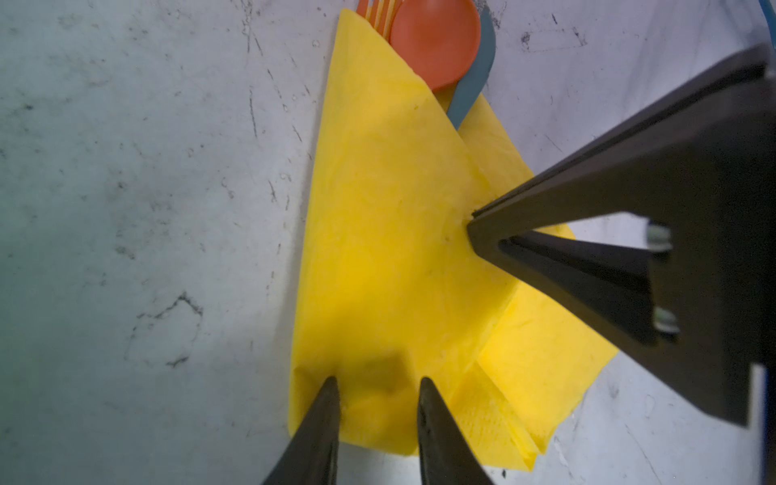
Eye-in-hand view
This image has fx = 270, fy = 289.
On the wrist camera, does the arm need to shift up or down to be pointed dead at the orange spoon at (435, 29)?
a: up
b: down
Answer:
a
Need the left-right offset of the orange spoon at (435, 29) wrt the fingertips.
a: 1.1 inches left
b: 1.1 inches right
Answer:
b
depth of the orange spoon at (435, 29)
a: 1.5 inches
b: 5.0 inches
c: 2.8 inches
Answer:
b
